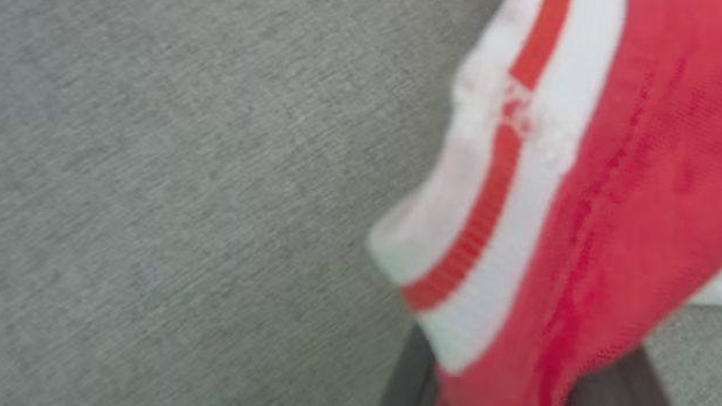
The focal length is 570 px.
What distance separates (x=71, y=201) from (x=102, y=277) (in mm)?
19

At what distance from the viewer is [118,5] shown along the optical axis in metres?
0.153

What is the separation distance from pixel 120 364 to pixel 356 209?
0.064 m

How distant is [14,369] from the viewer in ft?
0.503

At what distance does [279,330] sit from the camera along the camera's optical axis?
0.146 meters

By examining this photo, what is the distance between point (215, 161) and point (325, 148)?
2.6cm

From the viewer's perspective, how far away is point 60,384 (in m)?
0.152

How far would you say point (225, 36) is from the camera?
0.490 ft

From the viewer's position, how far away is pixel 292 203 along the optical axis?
146 mm

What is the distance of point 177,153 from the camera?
0.150 metres

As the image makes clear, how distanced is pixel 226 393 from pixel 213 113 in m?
0.067

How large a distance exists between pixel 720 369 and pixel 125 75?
0.555ft

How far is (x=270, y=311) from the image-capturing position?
0.480ft

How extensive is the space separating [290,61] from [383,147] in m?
0.032

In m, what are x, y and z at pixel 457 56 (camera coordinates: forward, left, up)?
(0.142, -0.024, 0.038)

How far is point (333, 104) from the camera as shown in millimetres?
145

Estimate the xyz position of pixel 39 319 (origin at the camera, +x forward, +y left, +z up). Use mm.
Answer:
(153, 72, -26)

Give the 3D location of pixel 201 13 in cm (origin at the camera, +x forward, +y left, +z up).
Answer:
(15.1, 3.9, 4.8)
